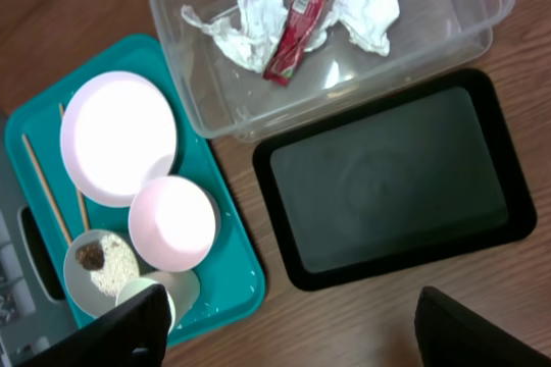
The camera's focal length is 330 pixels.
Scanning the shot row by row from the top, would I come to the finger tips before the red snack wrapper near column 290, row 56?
No.
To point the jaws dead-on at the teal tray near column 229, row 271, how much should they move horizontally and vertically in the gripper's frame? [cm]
8.5 cm left, then 22.2 cm down.
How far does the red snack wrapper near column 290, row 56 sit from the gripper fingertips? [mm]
347 mm.
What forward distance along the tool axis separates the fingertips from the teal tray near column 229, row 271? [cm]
28.1 cm.
